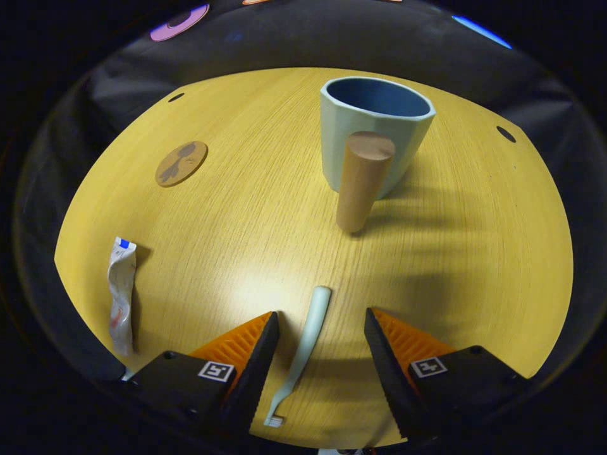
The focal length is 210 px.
Camera distance of the spot at (286, 108)?
Answer: 0.256 m
What's the range from the camera to the spot at (360, 239)?
Answer: 0.163 m
Of the spot at (267, 223) and the spot at (253, 305), which lies nearer to the camera?
Answer: the spot at (253, 305)
What is the true 3D distance from the spot at (286, 108) to the spot at (267, 223)?
Answer: 0.214 m
Of the two, the spot at (213, 328) and the spot at (462, 160), which one is farther back?
Answer: the spot at (462, 160)
i need the depth for the spot at (344, 205)
Answer: 0.119 m
